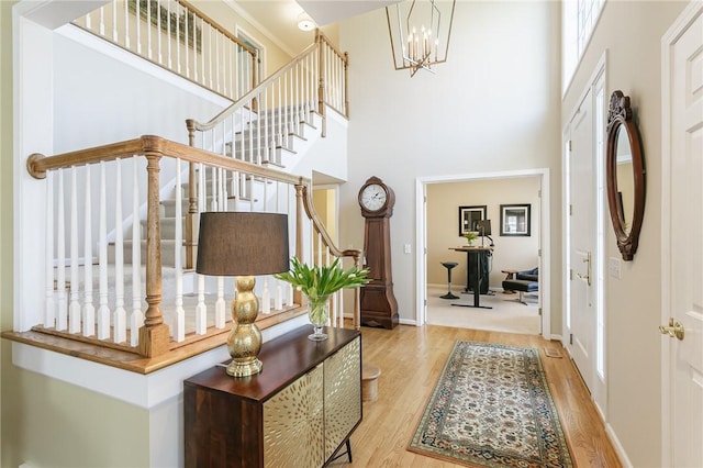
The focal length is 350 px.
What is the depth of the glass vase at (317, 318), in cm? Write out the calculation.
Opposite edges: (318, 296), (318, 341)
Actual span ≈ 25.0 cm
Span in pixels = 341 − 296 = 45 px
Distance = focal length × actual span / span in pixels = 350 × 25.0 / 45 = 194.4 cm
